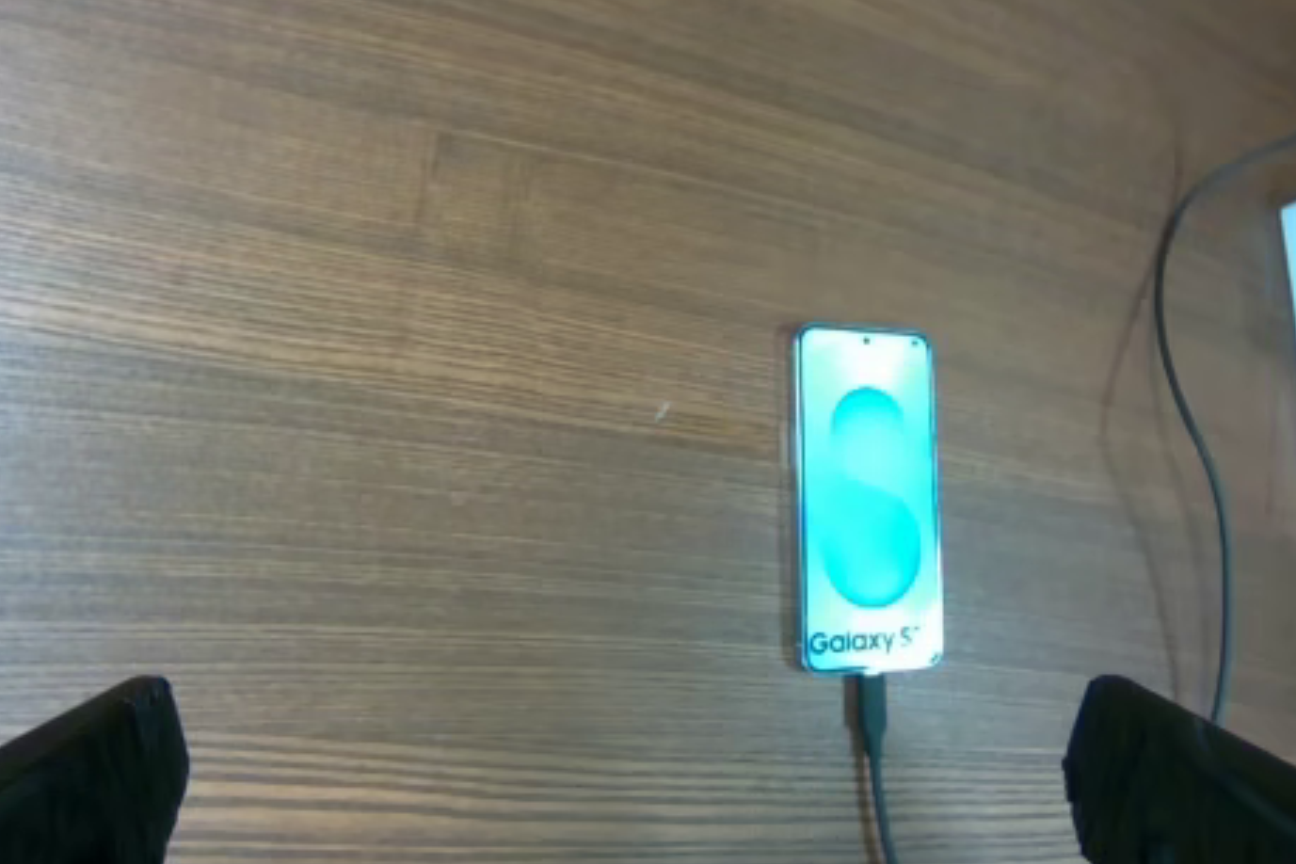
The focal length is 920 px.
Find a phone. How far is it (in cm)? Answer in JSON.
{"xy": [868, 470], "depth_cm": 39.3}
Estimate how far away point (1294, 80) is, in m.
0.557
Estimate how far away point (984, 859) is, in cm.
40.4
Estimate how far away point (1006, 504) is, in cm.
43.1
